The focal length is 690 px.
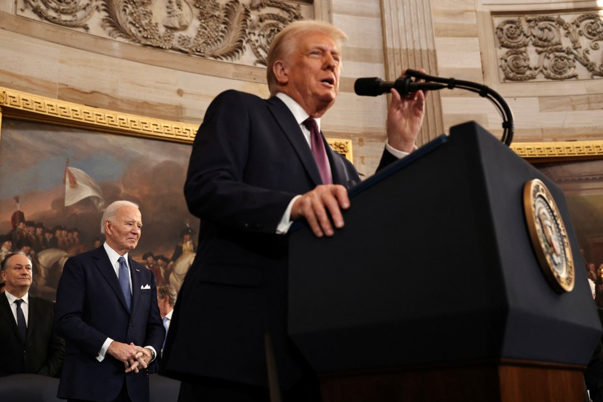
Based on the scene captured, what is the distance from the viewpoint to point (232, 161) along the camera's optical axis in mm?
1887

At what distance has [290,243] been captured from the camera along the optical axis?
1612 millimetres

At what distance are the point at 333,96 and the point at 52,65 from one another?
4.28m

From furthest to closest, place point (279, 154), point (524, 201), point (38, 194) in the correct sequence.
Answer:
1. point (38, 194)
2. point (279, 154)
3. point (524, 201)

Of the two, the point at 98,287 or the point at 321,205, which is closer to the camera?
the point at 321,205

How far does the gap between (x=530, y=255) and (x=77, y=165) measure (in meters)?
4.88

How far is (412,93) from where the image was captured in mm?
2172

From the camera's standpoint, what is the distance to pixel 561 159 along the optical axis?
7434 millimetres

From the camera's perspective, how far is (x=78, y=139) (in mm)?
5789

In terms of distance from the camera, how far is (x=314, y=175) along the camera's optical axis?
1.95m

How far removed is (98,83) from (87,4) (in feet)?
2.58

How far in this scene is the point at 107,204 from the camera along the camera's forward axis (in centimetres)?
572

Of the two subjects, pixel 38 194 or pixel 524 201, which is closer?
pixel 524 201

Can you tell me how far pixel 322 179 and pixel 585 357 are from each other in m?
0.84

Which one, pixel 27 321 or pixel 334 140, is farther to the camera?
pixel 334 140

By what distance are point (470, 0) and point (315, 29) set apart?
6.23m

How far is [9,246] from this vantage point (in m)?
5.21

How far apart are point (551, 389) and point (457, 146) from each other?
1.92 feet

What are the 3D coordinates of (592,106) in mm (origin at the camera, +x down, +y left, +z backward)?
(-1062, -3254, -7684)

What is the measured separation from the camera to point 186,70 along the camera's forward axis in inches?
259

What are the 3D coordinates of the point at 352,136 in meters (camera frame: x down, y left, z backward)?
(-0.67, -0.53, -7.15)

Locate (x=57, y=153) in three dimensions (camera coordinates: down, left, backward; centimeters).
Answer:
(-39, 201, -565)

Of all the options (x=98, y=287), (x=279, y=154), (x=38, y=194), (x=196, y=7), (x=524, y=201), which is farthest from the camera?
(x=196, y=7)
